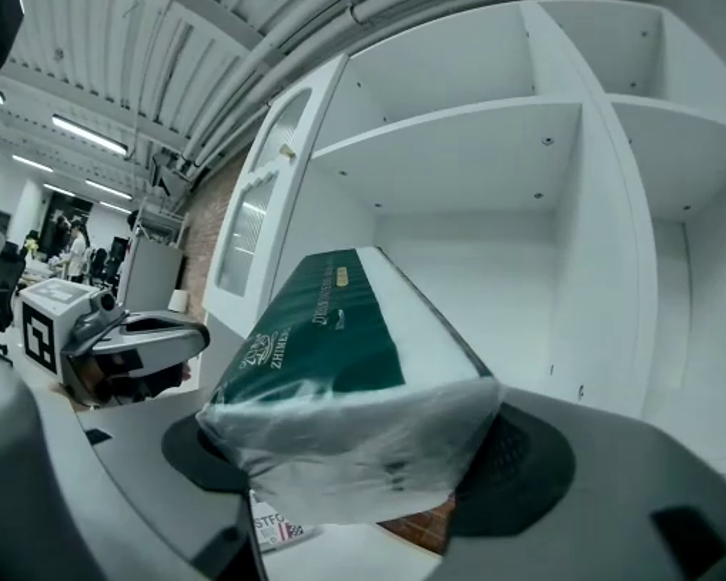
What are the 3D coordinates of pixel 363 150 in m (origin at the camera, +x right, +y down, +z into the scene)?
(0.000, -0.211, 0.287)

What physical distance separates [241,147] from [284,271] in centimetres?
218.1

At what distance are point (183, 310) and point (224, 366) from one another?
1691 mm

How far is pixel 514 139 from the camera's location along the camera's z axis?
19.4 centimetres

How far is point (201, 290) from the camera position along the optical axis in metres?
1.457

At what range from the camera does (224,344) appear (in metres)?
0.516

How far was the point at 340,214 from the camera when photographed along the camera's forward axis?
0.414 m

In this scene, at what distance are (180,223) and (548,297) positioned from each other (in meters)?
3.746

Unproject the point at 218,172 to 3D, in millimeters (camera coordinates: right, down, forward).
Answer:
(-1656, -1319, 1973)

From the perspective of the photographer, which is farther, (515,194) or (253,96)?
(253,96)

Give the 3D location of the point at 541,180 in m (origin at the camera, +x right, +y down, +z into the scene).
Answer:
(0.270, -0.160, 0.244)

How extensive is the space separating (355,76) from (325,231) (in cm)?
40.9

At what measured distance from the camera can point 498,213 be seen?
1.184 feet

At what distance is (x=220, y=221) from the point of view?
1483 millimetres

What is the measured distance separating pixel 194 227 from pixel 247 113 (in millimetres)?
1483

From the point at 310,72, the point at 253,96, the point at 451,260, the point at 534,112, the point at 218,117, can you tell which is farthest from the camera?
the point at 218,117

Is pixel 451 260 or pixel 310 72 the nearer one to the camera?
pixel 451 260

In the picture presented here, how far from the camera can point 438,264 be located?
0.422m

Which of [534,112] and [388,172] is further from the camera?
[388,172]

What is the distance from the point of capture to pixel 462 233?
400 millimetres

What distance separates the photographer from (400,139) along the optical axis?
248mm

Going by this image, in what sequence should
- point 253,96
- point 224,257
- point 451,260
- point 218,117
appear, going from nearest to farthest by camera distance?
point 451,260
point 224,257
point 253,96
point 218,117

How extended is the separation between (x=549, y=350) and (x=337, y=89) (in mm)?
643
